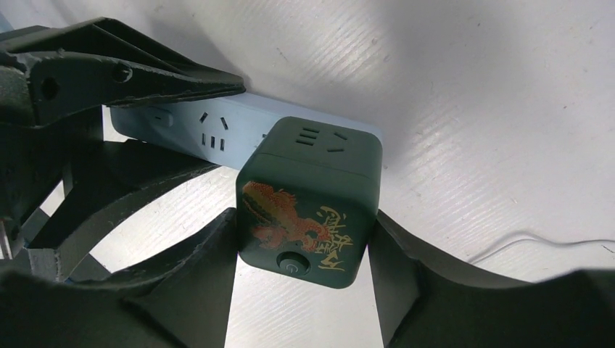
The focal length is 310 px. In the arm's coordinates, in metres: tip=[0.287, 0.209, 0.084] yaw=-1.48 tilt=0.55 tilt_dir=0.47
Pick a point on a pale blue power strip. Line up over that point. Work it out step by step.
Pale blue power strip: pixel (216, 128)
Going straight down, the gripper lands at: (303, 210)
Offset right in the image ≈ -0.062 m
Offset up in the image ≈ 0.029 m
Image right, in the arm's axes = (cos(yaw), sin(yaw)) = (cos(-1.48), sin(-1.48)) = (0.091, -0.996)
Image up, in the arm's axes = (-sin(yaw), cos(yaw)) = (0.996, 0.091)
Move = offset right · image right + offset up · image up = -0.062 · (0.091, -0.996) + 0.029 · (0.996, 0.091) = (0.023, 0.064) m
New position = tip + move = (0.287, 0.209) + (0.023, 0.064) = (0.310, 0.273) m
Distance to move = √(0.023² + 0.064²) = 0.068 m
Lined up already (within 0.02 m)? 0.068 ≥ 0.02, so no
